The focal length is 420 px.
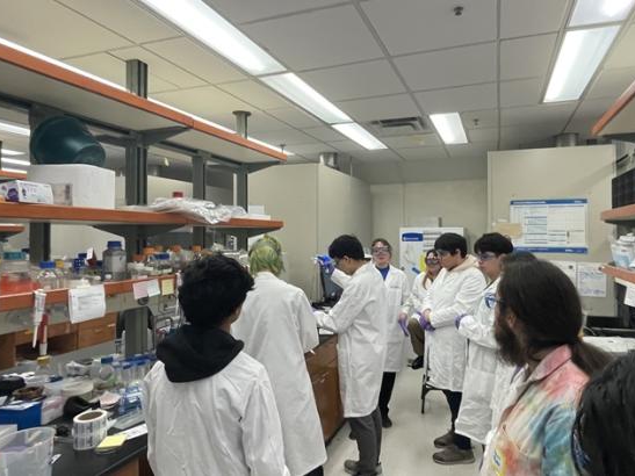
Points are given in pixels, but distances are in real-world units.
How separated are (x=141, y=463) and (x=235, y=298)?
72cm

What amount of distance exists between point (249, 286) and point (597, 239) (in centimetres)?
383

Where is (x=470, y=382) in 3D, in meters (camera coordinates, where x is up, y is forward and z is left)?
(-0.89, 2.50, -0.95)

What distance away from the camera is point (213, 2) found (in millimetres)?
2220

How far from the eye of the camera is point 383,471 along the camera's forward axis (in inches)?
109

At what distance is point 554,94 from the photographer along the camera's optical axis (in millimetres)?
3437

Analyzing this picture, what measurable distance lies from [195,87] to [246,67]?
0.63 m

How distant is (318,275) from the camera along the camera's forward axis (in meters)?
4.72

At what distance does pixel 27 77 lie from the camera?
5.22 ft

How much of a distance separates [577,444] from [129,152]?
242 cm

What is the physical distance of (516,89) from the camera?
331cm

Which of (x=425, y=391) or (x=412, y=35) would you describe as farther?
(x=425, y=391)

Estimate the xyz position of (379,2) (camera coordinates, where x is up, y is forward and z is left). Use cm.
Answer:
(121, 214, -32)

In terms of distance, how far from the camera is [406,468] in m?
2.80

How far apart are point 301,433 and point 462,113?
3.24 meters

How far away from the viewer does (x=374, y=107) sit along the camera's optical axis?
384 centimetres

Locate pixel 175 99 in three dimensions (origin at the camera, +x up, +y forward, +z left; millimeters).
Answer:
(1207, 3830, 1206)

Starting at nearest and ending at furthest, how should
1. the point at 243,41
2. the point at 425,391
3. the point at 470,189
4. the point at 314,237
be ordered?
the point at 243,41 → the point at 425,391 → the point at 314,237 → the point at 470,189

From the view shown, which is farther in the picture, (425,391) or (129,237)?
(425,391)

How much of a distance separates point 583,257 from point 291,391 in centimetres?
329

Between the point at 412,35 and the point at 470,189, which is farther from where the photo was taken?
the point at 470,189

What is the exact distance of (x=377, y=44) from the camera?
2592mm

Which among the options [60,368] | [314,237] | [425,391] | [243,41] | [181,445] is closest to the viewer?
[181,445]
